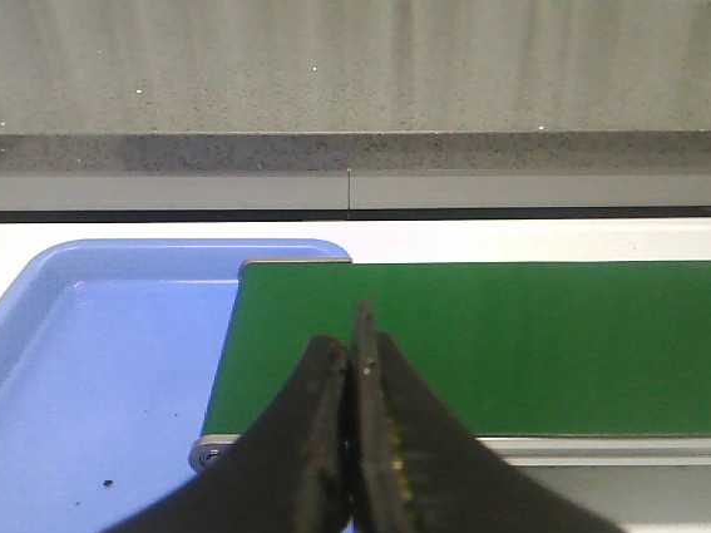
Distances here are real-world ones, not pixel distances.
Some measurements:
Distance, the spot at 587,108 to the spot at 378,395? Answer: 58.5 centimetres
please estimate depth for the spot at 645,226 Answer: 59.3 centimetres
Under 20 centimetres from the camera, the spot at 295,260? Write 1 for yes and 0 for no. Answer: 0
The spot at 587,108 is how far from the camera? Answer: 60.2 centimetres
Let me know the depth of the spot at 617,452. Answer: 31.9 centimetres
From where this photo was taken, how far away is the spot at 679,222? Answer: 59.9 centimetres
